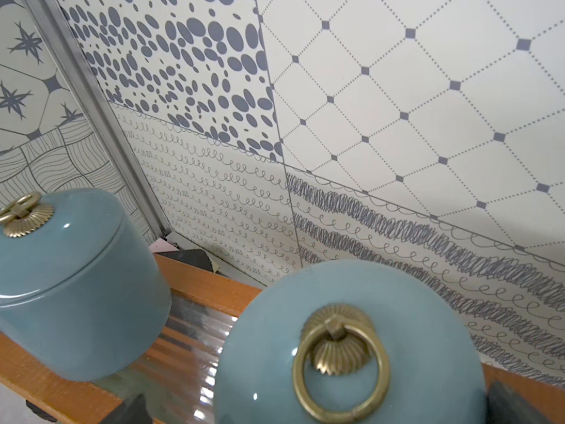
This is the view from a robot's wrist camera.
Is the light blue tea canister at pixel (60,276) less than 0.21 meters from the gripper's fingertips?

Yes.

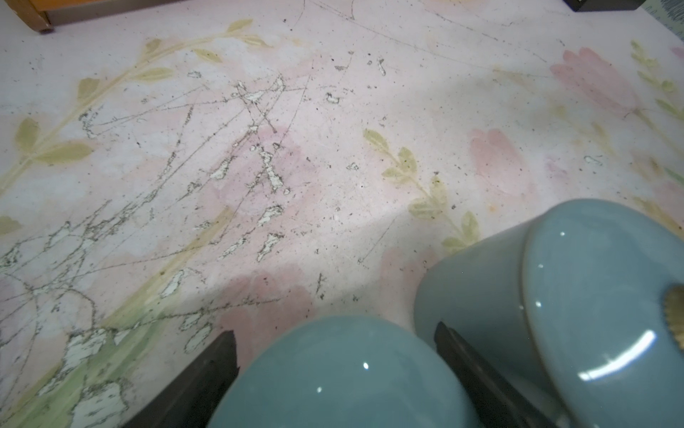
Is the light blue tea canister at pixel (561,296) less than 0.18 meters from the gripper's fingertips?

Yes.

